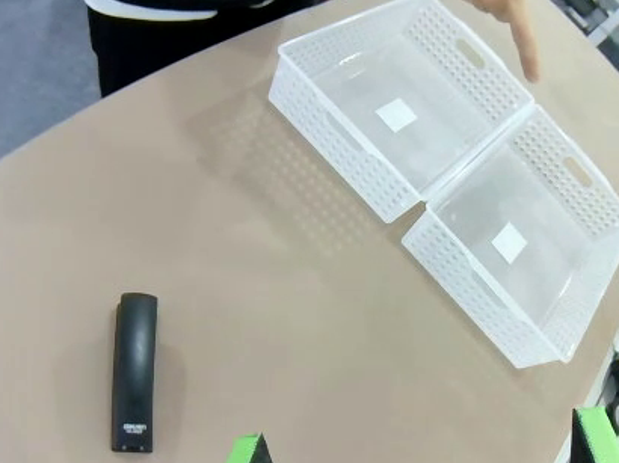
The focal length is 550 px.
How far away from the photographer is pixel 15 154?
458 mm

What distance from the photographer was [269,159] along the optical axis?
55.8cm

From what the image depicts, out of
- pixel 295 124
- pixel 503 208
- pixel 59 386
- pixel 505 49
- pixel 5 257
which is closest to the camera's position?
pixel 59 386

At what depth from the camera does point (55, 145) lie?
1.566 feet

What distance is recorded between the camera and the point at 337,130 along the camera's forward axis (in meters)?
0.536

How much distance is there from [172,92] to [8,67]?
1.372m

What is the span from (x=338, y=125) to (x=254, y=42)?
180 mm

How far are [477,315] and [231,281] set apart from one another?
0.836ft

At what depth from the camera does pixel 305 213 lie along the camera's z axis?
543mm

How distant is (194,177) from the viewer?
516 millimetres

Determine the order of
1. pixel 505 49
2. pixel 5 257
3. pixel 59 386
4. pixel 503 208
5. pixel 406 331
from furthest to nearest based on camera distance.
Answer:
pixel 505 49 > pixel 503 208 > pixel 406 331 > pixel 5 257 > pixel 59 386

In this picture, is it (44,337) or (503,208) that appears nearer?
(44,337)

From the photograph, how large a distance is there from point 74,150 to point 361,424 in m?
0.366

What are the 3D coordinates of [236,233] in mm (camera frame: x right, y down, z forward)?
(-68, 1, 505)

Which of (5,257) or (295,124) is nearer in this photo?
(5,257)

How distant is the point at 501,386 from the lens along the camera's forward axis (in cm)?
53.5

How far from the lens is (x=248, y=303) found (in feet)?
1.569

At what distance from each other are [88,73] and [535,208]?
148.9 centimetres

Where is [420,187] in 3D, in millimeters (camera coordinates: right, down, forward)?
(126, -51, 616)

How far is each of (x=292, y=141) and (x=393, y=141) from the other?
12.8cm

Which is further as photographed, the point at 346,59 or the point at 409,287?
the point at 346,59

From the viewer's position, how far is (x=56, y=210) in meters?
0.451

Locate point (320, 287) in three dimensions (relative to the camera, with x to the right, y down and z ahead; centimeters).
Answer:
(1.0, 5.2, 51.2)
